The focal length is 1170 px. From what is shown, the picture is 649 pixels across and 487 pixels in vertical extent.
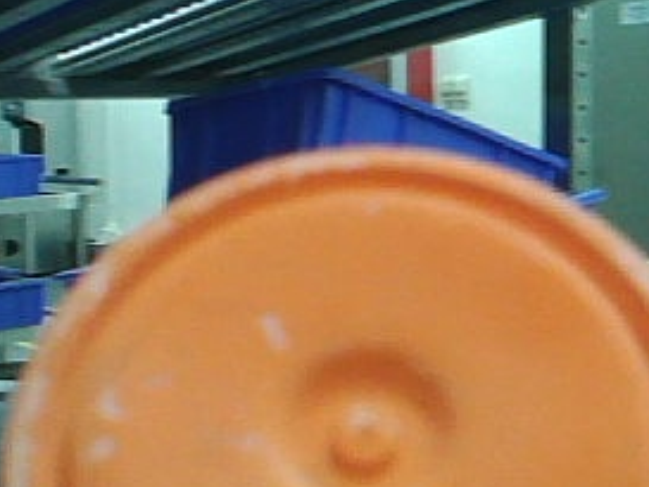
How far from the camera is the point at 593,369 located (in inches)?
3.30

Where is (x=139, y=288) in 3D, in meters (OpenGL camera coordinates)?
(-0.014, -0.003, -0.089)

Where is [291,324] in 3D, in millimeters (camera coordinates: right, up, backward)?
(-2, -6, -87)

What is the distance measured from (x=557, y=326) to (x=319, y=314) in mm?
17

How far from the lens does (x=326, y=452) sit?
0.274 feet

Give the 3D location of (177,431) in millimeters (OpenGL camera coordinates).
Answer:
(-10, -13, -84)

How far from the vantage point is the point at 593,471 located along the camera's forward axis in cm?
8.0

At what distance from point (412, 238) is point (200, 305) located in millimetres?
17

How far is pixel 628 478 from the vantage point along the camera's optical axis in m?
0.08

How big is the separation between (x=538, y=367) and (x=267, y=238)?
0.02 m

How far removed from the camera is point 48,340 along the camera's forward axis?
8.9cm

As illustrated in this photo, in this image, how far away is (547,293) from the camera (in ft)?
0.28

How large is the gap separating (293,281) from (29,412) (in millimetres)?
21

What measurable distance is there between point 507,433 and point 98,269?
0.109 ft

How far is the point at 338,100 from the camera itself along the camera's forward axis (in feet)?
4.54

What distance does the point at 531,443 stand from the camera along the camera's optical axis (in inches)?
3.24

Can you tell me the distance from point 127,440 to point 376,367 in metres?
0.02

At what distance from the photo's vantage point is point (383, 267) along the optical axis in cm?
8.8
